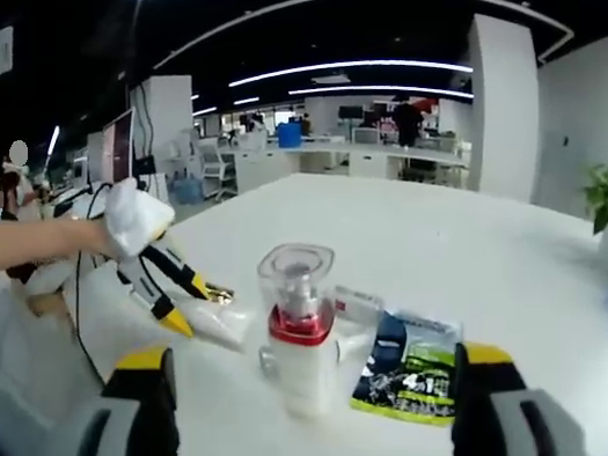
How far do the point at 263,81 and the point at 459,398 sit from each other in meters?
5.98

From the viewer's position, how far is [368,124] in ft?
15.04

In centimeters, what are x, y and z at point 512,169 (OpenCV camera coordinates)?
(217.8, -65.6, 180.7)

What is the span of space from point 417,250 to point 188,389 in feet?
1.51

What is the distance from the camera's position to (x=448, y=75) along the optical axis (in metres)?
3.92

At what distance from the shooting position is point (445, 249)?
450mm

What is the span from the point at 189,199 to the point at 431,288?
3.67m

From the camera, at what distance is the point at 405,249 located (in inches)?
18.33

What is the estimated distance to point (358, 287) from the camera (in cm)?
36.4

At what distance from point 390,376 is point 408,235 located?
37.7 centimetres

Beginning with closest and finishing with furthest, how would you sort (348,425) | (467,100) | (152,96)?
(348,425)
(152,96)
(467,100)

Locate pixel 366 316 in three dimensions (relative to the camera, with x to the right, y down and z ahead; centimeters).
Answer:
(7.9, 11.3, 28.8)

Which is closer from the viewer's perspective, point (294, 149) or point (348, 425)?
point (348, 425)

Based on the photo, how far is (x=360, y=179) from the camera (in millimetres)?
1069

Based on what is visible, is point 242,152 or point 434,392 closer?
point 434,392

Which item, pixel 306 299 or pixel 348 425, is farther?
pixel 348 425

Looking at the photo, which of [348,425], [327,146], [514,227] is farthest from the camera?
[327,146]

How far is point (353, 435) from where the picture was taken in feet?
0.51

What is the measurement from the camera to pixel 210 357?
249mm

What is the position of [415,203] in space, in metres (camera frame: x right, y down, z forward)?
(0.363, -0.085, 0.737)

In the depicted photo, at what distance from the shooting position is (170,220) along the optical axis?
0.25 meters

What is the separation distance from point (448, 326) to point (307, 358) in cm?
22.8

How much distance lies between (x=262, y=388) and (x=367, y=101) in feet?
18.89
